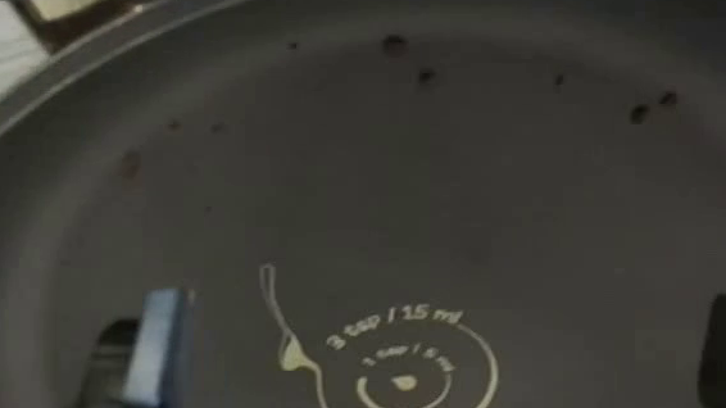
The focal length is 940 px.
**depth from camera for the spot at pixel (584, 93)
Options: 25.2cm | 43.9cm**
25.2cm

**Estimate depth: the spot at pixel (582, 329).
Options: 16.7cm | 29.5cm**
29.5cm

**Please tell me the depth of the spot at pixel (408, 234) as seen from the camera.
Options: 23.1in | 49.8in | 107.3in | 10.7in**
10.7in

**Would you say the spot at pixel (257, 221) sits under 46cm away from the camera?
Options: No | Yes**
Yes

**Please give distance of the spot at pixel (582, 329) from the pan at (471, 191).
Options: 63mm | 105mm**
63mm

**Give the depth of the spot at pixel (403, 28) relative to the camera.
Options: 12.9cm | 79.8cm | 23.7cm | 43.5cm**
23.7cm

